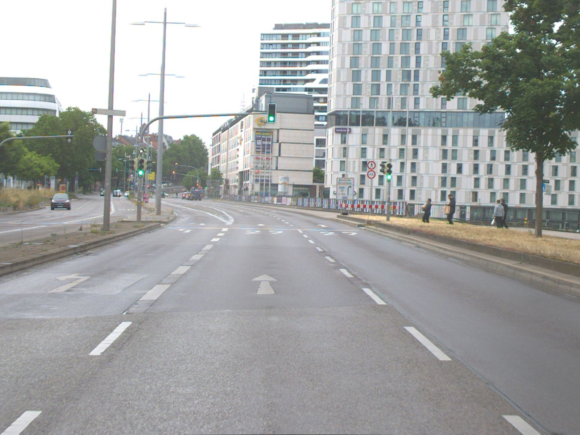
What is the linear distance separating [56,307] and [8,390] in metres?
6.92

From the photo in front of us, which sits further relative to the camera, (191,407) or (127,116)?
(127,116)

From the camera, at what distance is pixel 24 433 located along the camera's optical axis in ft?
26.3

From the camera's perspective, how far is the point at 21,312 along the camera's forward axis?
16.1 m

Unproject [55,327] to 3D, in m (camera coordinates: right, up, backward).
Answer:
(-2.70, -1.26, -14.31)

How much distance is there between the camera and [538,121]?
4240cm

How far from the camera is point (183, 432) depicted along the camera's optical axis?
27.0 ft

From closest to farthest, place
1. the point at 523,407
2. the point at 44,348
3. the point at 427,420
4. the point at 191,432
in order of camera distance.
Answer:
1. the point at 191,432
2. the point at 427,420
3. the point at 523,407
4. the point at 44,348

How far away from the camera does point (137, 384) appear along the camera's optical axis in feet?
33.4

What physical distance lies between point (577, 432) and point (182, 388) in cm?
324

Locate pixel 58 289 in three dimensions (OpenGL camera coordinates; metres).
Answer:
(-3.64, -1.13, -19.51)

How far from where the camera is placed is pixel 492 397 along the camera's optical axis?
9.89 metres

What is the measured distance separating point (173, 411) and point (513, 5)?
36734 mm

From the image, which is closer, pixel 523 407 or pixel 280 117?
pixel 523 407

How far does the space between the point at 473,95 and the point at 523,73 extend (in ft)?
9.03

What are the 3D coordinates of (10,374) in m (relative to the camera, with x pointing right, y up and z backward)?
(-2.36, -1.32, -10.45)

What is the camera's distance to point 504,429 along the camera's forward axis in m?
8.44

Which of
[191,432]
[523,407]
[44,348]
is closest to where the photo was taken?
[191,432]

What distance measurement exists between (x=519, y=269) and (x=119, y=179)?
22208 millimetres

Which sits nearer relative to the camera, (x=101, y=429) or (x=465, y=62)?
(x=101, y=429)

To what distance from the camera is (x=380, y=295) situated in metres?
19.6

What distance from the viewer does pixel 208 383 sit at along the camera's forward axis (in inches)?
405

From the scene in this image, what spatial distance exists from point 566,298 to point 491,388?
9.82 metres
